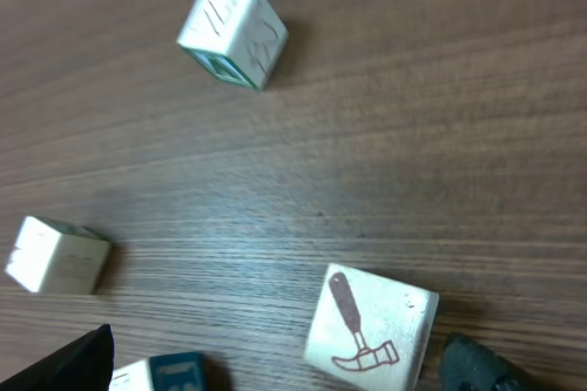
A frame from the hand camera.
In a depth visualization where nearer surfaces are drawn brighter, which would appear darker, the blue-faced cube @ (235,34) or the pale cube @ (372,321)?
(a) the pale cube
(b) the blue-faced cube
(b)
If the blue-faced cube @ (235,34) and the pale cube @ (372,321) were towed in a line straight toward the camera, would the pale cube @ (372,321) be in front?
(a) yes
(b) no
(a)
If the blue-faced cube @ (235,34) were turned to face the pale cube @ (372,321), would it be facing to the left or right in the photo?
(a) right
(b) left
(a)
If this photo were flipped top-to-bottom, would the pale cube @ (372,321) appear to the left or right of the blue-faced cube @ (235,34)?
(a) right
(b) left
(a)
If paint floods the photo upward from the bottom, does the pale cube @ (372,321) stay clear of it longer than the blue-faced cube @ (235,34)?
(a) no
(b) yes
(a)
